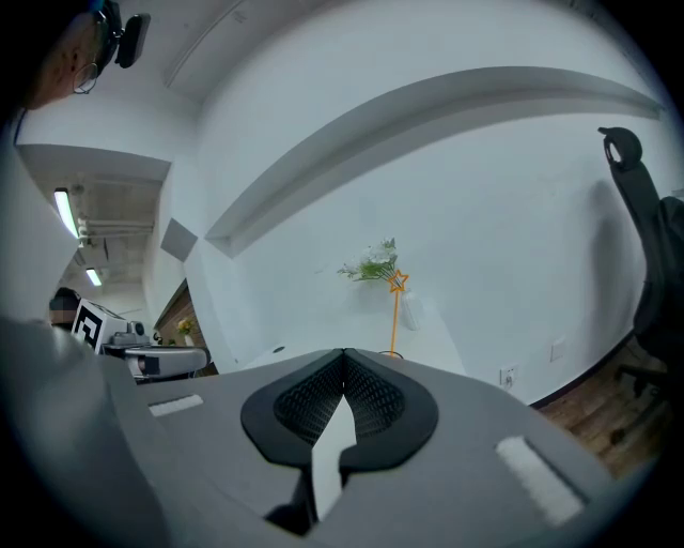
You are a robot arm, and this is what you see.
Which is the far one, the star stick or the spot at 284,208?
the spot at 284,208

